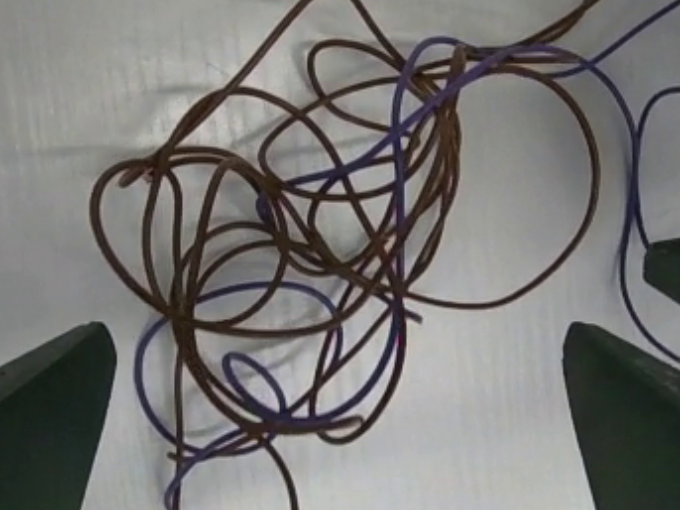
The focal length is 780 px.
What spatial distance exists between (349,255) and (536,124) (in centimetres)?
6.9

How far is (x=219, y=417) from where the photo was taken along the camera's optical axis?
0.210 m

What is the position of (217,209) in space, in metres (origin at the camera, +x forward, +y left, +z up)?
(0.200, 0.033, 0.011)

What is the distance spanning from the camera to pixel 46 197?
18.5 cm

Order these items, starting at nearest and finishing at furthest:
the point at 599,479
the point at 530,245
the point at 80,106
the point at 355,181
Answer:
the point at 599,479
the point at 80,106
the point at 355,181
the point at 530,245

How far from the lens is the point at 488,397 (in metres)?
0.238

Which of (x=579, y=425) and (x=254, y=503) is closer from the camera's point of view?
(x=579, y=425)

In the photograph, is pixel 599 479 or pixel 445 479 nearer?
pixel 599 479

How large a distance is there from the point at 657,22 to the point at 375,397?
5.69 inches

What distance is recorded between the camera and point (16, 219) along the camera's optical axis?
7.23 inches

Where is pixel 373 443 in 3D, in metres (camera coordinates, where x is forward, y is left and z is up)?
(0.227, -0.009, -0.056)

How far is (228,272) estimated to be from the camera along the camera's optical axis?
204mm

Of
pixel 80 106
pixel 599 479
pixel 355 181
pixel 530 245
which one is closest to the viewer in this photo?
pixel 599 479

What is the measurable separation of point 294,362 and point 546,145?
0.324 feet

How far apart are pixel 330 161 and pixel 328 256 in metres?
0.026

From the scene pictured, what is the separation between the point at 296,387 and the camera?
21.6 centimetres

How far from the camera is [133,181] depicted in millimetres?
191

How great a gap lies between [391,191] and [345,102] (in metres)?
0.028

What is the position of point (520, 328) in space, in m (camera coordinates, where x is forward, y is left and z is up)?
(0.238, -0.054, -0.023)

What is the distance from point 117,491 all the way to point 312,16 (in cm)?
13.6

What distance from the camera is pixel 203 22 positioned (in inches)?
7.53

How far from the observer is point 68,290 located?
190mm

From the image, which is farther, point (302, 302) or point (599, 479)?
point (302, 302)
